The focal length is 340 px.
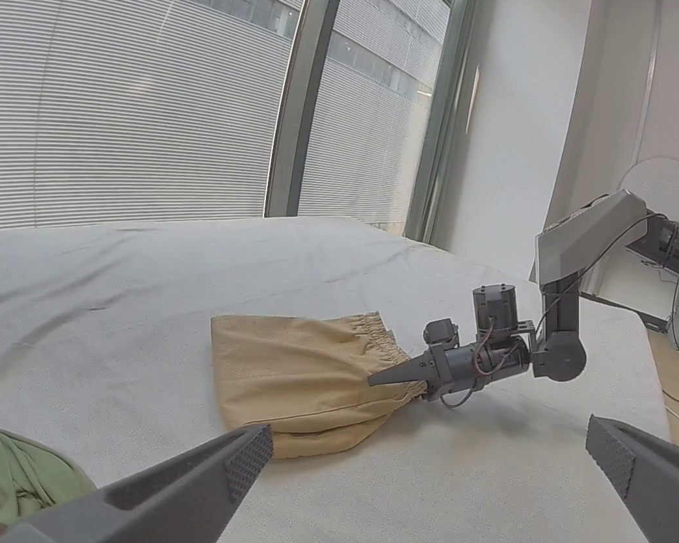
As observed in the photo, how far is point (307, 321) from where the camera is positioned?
1.711ft

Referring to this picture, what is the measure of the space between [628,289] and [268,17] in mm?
2947

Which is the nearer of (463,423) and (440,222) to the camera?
(463,423)

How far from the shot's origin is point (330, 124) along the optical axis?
163.0cm

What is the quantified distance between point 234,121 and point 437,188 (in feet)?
4.390

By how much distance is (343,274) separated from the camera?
0.902m

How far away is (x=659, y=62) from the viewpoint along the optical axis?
1523mm

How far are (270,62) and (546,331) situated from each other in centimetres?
153.5

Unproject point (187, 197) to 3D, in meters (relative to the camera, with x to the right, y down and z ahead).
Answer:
(-0.620, -0.289, 1.333)

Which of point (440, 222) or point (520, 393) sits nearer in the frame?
point (520, 393)

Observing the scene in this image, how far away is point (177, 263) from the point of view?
793mm

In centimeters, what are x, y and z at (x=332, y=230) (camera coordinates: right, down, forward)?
(-3.4, -16.9, 140.7)

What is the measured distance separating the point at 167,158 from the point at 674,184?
10.172 feet

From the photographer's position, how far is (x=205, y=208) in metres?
1.402

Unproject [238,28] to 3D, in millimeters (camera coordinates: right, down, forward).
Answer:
(-463, -974, 1208)

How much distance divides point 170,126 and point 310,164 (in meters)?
0.669

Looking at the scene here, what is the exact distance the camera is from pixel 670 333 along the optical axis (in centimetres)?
169.3

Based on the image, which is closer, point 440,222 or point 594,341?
point 594,341

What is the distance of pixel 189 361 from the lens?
18.03 inches

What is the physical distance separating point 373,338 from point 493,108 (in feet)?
6.637

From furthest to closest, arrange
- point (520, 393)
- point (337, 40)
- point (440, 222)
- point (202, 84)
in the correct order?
point (440, 222) → point (337, 40) → point (202, 84) → point (520, 393)

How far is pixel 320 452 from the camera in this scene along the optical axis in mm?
335

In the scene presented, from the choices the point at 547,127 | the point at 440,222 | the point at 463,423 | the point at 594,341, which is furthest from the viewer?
the point at 440,222
